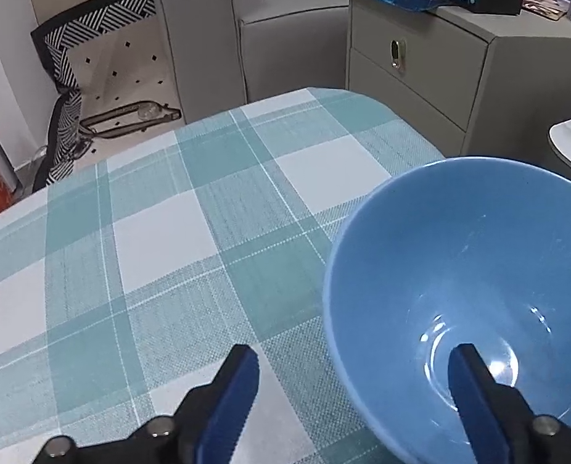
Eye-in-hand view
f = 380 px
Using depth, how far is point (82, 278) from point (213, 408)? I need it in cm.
About 22.9cm, straight-line.

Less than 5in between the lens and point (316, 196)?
no

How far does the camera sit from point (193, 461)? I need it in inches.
2.7in or so.

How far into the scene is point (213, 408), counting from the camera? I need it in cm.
That's 8.5cm.

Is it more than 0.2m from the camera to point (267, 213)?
yes

